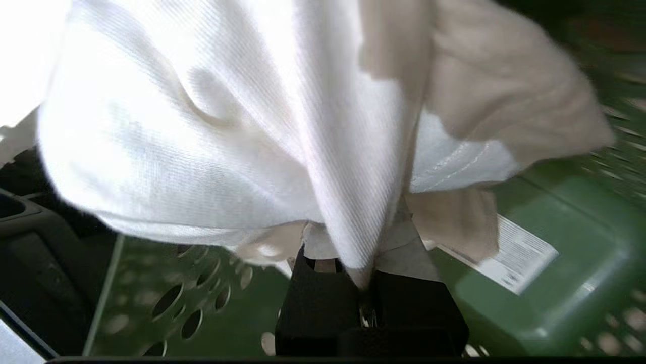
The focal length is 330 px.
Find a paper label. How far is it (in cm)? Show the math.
Location: (526, 253)
Edges: (484, 274), (515, 223)
Size in the image = √((515 − 484)² + (274 − 223)²) = 60 px
Physical size ≈ 6.7 cm
Depth = focal length × physical size ÷ size in the image = 330 × 6.7 ÷ 60 = 36.9 cm
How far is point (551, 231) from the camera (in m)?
0.343
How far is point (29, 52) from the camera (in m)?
0.456
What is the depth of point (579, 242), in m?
0.339
